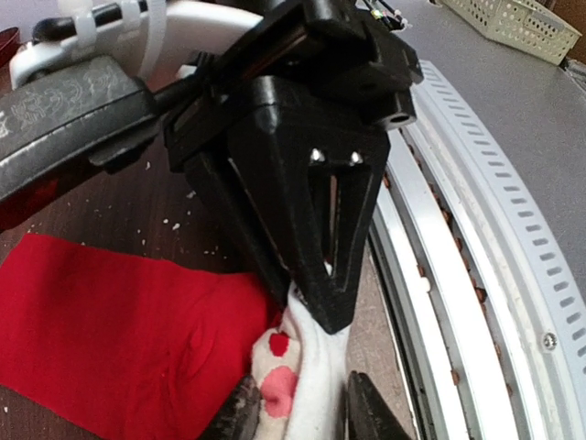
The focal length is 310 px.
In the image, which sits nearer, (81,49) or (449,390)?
(81,49)

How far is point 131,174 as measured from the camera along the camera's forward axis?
0.169 m

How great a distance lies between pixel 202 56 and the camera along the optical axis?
0.092 meters

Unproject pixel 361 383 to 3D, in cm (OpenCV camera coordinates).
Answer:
(1.8, 4.6, 8.2)

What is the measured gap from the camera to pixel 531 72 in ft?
1.057

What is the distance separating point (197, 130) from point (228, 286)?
2.53 inches

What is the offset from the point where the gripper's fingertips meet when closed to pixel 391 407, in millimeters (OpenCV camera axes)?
(37, 23, 19)

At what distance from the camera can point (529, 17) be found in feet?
1.020

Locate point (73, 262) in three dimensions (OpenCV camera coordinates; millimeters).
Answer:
(-118, 18, 129)

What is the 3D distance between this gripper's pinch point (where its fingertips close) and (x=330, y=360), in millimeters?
12

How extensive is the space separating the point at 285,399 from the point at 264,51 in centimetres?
10.4

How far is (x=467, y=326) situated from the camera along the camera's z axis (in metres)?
0.133

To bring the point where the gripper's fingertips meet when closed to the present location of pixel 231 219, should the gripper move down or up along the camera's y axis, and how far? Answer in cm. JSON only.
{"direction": "up", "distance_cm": 5.6}

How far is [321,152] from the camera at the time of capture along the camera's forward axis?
3.58 inches

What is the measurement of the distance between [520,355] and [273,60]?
173mm

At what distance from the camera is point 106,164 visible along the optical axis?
6.0 centimetres

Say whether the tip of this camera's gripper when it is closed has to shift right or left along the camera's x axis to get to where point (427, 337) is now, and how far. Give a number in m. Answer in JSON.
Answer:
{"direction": "right", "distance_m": 0.058}

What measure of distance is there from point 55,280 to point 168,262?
6.7cm

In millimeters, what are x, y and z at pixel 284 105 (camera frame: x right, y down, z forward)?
(-5, -33, 78)

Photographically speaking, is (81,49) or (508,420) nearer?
(81,49)

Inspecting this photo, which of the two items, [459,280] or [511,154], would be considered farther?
[511,154]

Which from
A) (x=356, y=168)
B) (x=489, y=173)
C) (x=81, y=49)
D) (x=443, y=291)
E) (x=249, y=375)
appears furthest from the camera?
(x=489, y=173)

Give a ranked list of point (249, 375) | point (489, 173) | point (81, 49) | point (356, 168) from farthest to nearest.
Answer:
point (489, 173), point (356, 168), point (249, 375), point (81, 49)

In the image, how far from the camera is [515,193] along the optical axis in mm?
181

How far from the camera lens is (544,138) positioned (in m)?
0.226

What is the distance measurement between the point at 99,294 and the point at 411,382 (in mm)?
150

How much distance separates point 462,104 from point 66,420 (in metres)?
0.348
